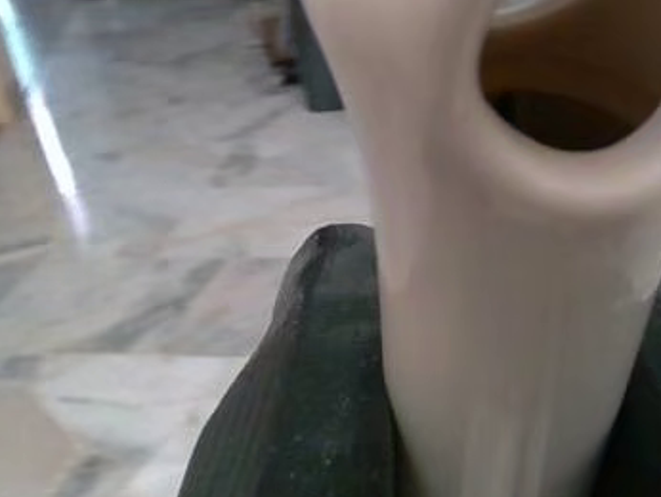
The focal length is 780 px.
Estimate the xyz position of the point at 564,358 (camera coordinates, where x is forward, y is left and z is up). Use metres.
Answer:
(0.055, -0.017, -0.008)

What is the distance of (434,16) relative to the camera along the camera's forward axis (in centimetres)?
5.1

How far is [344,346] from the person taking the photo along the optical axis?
0.066 m

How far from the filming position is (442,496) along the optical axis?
0.068 metres

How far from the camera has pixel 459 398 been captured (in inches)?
2.33

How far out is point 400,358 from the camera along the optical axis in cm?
6.2

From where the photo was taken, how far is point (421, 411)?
0.206ft

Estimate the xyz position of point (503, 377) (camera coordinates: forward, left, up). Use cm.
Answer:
(5.7, -1.3, -0.9)

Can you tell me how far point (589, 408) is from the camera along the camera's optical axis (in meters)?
0.060

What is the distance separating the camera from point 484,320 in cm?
5.4

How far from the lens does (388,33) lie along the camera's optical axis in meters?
0.053

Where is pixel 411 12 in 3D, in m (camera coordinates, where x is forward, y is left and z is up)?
(0.051, -0.005, 0.016)
